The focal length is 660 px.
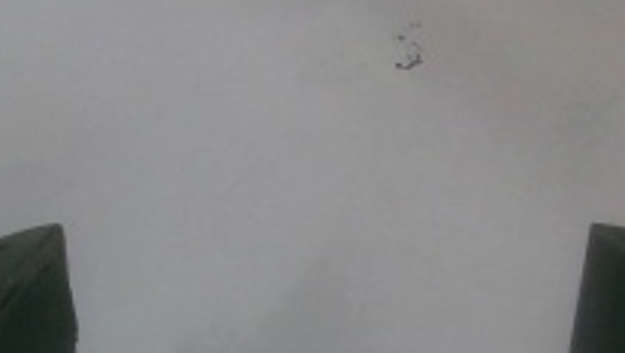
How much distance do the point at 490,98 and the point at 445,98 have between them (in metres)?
0.017

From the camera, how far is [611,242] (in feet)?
0.301

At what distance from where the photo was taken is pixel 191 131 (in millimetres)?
186

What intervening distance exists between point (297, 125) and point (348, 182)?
25 millimetres

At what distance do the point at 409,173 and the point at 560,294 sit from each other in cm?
5.2

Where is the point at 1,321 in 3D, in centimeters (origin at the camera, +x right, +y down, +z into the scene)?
(-3.5, 1.6, 7.0)

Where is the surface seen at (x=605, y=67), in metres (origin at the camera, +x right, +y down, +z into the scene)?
(0.107, -0.040, 0.253)

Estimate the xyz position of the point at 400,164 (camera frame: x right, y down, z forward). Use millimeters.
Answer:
(25, -3, 195)

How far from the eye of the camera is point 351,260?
0.551ft

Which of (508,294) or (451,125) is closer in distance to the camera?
(508,294)

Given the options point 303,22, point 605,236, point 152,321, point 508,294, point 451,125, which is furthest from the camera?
point 303,22

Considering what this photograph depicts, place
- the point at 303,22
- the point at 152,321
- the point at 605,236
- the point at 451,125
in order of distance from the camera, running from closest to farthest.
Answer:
the point at 605,236 → the point at 152,321 → the point at 451,125 → the point at 303,22

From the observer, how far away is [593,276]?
0.312 ft

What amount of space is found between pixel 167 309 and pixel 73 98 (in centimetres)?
7.4

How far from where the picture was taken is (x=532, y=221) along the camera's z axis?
0.627ft

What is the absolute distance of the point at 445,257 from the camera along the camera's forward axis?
0.175 m

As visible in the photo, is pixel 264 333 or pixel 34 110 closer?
pixel 264 333

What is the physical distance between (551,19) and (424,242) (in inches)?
5.35

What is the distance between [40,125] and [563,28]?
0.648 ft

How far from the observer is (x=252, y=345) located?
14.6 cm

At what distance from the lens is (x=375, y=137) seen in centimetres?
20.1

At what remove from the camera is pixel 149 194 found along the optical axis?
16.8 centimetres

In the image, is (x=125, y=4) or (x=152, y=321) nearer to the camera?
(x=152, y=321)
